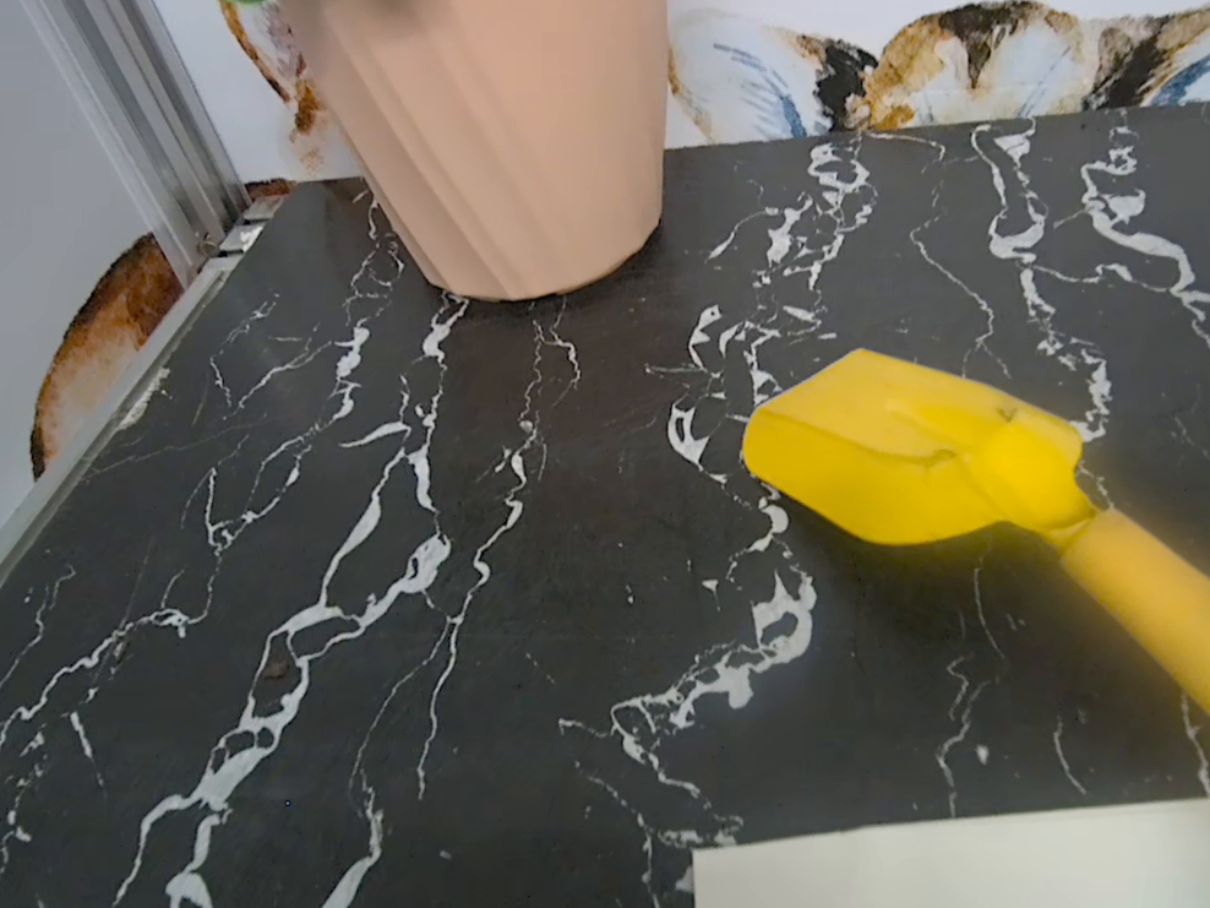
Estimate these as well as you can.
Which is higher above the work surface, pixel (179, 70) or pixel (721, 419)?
pixel (179, 70)
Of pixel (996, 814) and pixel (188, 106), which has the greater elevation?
pixel (188, 106)
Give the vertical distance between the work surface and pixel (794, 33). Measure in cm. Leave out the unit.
3.3
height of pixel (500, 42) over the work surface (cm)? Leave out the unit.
9.2
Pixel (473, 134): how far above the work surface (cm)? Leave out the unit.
6.8
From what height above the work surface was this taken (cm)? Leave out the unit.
17.3
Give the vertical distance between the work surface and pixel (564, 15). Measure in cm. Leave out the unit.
9.4
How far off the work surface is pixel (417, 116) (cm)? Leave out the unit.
7.6
